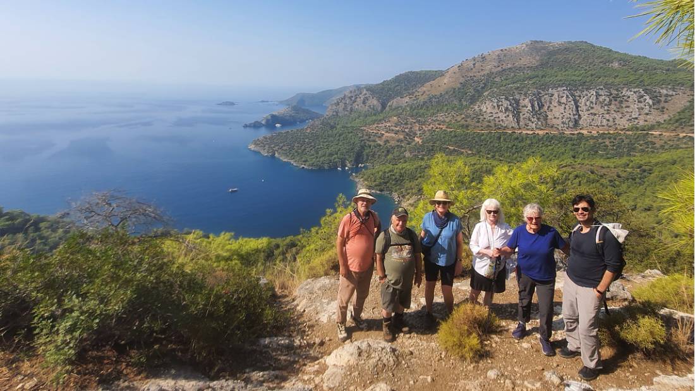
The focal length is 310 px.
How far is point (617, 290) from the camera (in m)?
4.30
